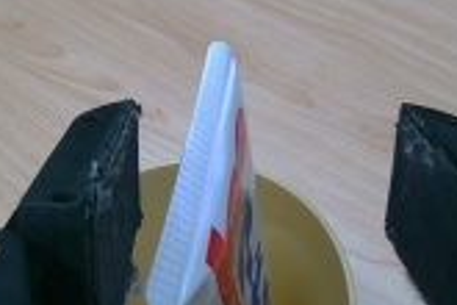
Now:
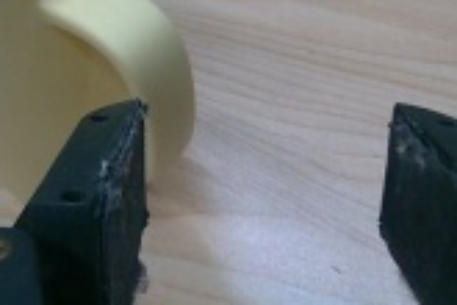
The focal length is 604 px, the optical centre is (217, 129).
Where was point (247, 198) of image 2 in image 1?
out of view
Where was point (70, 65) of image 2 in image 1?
out of view
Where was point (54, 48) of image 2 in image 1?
out of view
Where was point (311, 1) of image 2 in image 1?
hidden
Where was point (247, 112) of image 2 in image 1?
out of view
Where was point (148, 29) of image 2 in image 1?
out of view
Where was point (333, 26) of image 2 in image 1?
out of view
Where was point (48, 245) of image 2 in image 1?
on the gripper
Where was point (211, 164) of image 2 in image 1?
out of view
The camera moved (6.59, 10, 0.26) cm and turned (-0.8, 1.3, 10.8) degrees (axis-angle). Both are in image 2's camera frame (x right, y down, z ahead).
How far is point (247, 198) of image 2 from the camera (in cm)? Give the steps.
Match in image 1: out of view, so can't triangulate
Depth by eye ≈ 20.5 cm
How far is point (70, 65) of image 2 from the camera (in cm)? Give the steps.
Match in image 1: out of view, so can't triangulate
Depth by eye ≈ 15.5 cm
